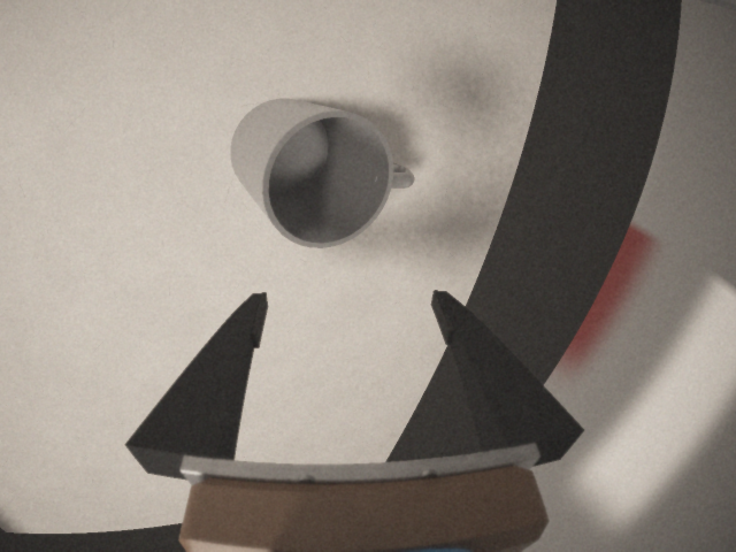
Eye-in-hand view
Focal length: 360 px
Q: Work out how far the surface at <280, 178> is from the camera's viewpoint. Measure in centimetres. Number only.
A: 23.3
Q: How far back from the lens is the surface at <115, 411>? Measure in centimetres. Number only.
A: 25.5
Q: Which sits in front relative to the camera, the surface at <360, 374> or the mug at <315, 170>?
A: mug at <315, 170>
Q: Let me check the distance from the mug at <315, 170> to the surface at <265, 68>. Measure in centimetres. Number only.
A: 8.1
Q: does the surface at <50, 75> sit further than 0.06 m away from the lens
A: yes
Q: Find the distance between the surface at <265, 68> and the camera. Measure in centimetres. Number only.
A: 19.1
